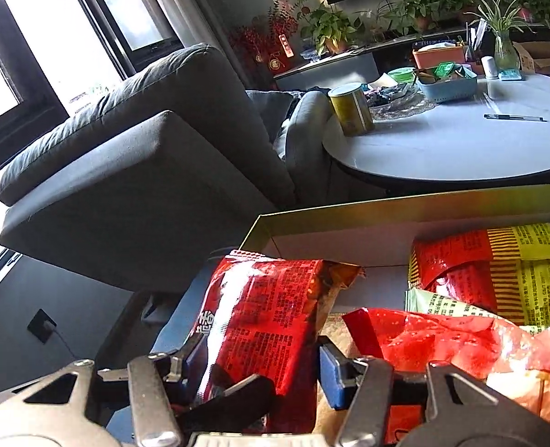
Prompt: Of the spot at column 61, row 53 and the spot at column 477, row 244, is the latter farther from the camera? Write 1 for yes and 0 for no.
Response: 0

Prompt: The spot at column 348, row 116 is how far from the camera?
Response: 727 millimeters or so.

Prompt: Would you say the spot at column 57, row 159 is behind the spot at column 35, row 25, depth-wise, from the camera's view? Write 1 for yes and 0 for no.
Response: 0

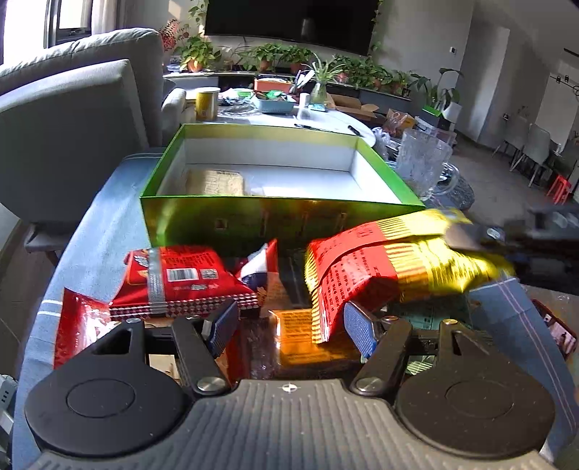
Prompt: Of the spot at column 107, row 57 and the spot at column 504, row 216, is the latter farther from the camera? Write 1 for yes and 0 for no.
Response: 1

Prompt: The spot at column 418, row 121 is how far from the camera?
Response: 2232 millimeters or so.

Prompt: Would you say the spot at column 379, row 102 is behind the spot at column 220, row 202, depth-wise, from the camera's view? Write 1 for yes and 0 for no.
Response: 1

